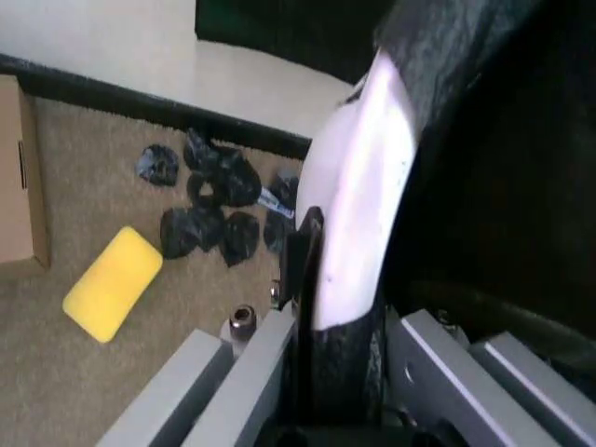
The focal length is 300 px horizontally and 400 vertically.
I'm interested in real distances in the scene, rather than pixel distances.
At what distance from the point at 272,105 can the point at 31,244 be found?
0.347 m

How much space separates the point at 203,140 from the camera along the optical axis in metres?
0.524

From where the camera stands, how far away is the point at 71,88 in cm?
43.3

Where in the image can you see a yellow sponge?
(112, 284)

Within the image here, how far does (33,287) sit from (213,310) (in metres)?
0.230

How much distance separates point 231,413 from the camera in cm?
6.1

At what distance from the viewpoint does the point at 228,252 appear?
504mm

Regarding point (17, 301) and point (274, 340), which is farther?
point (17, 301)

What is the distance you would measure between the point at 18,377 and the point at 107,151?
0.249 m

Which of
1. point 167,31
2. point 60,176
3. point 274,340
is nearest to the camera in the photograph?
point 274,340

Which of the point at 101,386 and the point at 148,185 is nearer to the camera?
the point at 101,386

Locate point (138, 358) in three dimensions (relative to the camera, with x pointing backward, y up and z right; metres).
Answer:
(-0.412, -0.137, -0.216)

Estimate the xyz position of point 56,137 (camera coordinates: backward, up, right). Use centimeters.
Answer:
(-43.6, 9.7, -35.0)

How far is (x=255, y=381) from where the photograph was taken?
0.226 feet

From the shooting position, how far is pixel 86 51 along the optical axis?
1.281ft

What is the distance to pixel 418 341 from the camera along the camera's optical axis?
77mm

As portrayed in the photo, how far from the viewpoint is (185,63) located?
41.7 centimetres

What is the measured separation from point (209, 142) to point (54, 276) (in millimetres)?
267
